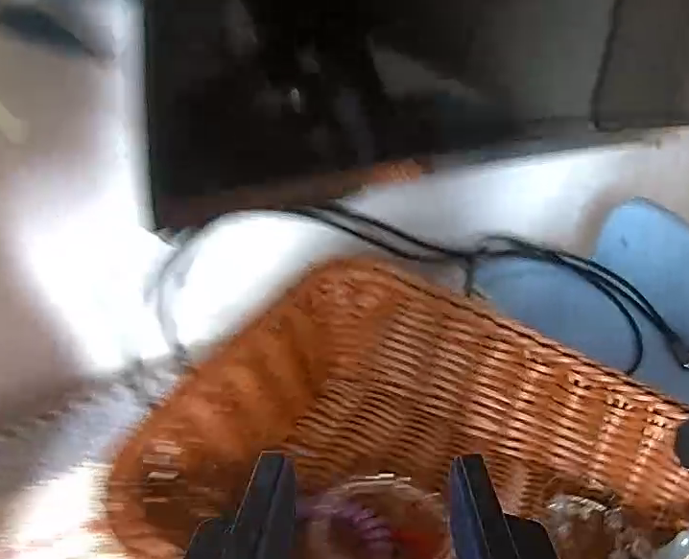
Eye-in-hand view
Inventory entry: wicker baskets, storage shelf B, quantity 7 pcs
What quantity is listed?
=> 7 pcs
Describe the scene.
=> A brown wicker basket with a few items in it sits below a large dark screen-like panel, with two dark gripper fingers reaching in from the bottom edge. Black cables hang behind the basket, and a light blue object is at the right. The image is somewhat blurry, with bright light on the left.
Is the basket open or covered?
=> The basket is open at the top.
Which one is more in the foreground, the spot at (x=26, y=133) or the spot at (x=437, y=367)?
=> spot at (x=26, y=133)
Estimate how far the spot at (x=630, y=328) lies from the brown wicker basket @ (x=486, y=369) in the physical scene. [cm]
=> 19
